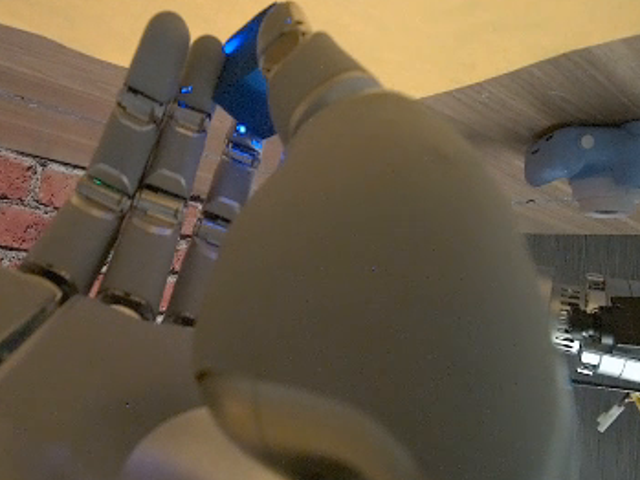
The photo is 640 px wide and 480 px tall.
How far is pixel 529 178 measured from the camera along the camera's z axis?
345 millimetres

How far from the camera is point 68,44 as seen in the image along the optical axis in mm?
229

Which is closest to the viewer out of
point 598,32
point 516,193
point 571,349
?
point 598,32

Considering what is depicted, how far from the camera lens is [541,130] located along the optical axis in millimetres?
327

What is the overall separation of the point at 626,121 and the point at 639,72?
0.066 m

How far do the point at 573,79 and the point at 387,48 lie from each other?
102 millimetres

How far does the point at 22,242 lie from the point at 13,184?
0.276 feet

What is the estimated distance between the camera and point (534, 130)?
1.076 feet

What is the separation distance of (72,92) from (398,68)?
0.854 ft

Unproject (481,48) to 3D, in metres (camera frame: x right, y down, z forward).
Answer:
(0.077, -0.089, 0.226)

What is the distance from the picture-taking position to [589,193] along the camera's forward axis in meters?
0.323

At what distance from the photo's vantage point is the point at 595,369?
29.4cm

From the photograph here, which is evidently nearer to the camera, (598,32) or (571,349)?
(598,32)

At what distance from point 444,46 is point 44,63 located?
0.262 metres

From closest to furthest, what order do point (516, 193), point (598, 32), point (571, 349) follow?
point (598, 32) → point (571, 349) → point (516, 193)

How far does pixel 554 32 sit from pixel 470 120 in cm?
10.3

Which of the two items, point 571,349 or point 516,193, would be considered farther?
point 516,193

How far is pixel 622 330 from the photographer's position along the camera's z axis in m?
0.275

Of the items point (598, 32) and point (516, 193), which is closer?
point (598, 32)

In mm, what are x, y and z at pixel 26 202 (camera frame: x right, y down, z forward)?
(-448, -53, 541)

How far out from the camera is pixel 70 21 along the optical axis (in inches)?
8.11

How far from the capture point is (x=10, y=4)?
0.191m

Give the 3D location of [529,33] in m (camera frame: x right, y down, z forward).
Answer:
(0.093, -0.089, 0.214)
